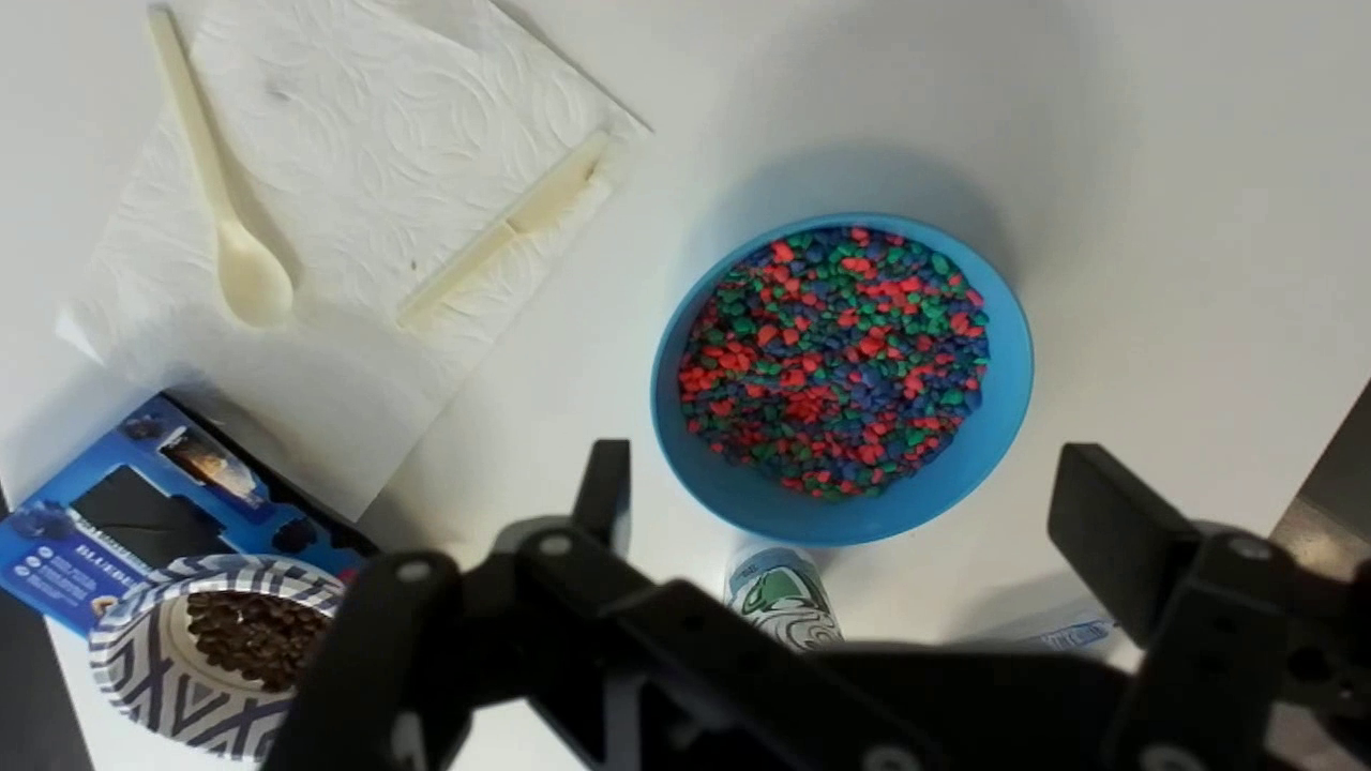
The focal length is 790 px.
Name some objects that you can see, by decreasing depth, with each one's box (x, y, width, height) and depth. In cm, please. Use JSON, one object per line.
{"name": "green and white can", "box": [725, 544, 117, 108], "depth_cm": 44.1}
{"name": "patterned paper bowl", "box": [89, 555, 256, 205], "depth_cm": 42.5}
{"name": "blue box", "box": [0, 395, 377, 240], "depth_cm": 40.9}
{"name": "blue bowl", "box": [652, 213, 382, 334], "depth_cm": 40.8}
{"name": "cream plastic spoon", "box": [149, 6, 144, 322], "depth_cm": 39.2}
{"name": "colorful pebble", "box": [679, 227, 310, 274], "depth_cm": 38.7}
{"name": "cream plastic knife", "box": [397, 131, 212, 196], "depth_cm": 37.9}
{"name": "white paper towel", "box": [59, 0, 588, 518], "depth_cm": 36.3}

